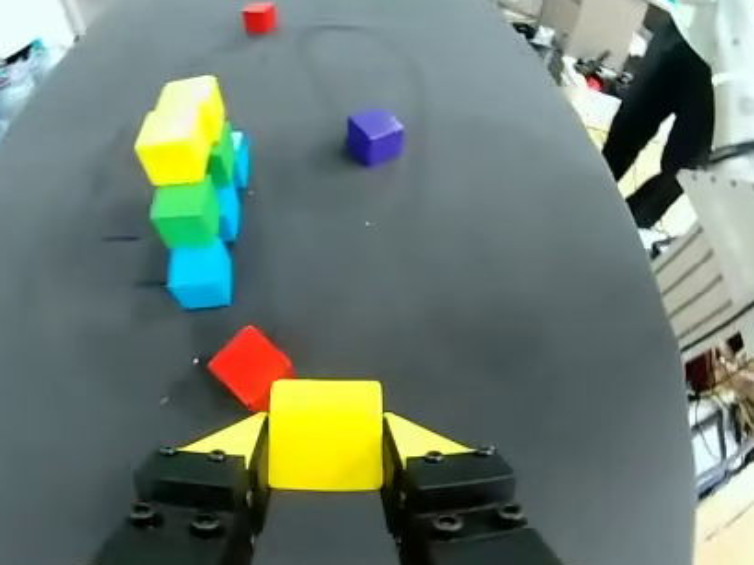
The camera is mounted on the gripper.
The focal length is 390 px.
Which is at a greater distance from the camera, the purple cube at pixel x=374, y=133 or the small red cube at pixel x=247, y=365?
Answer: the purple cube
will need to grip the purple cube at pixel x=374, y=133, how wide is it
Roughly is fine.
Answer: 41 millimeters
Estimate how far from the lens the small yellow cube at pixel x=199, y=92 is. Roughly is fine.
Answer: 194 millimeters
